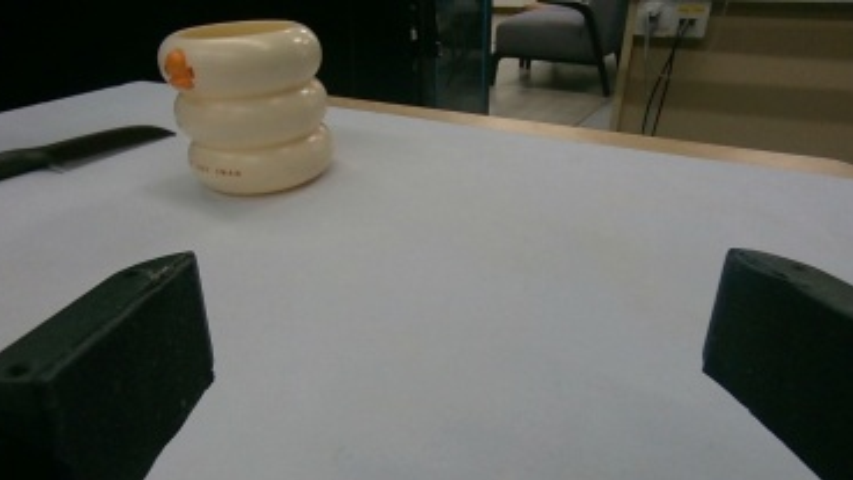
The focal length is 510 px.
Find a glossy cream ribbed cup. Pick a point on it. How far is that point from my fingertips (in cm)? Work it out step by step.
Where the fingertips would meet: pixel (461, 307), depth ~ 11.2 cm
Glossy cream ribbed cup: pixel (246, 110), depth ~ 31.2 cm
Forward = object depth - fingertip depth = 31.2 - 11.2 = 20.0 cm
Right of the fingertips ~ -11.7 cm
Down from the fingertips ~ -11.1 cm
Straight-line distance = sqrt(forward**2 + right**2 + down**2) = sqrt(20.0**2 + (-11.7)**2 + (-11.1)**2) = 25.7 cm
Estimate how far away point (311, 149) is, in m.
0.349
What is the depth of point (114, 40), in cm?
123.0
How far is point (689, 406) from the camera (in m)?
0.176
